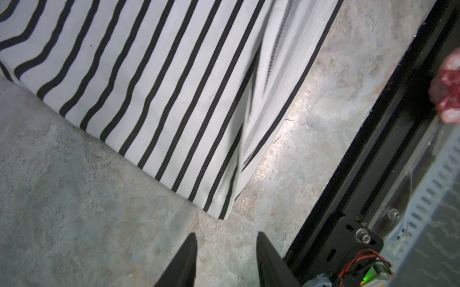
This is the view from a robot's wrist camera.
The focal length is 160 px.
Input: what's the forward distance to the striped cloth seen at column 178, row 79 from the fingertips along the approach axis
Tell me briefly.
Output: 10.6 cm ahead.
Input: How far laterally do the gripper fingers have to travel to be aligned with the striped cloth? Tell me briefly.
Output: 4.5 cm to the left, roughly.
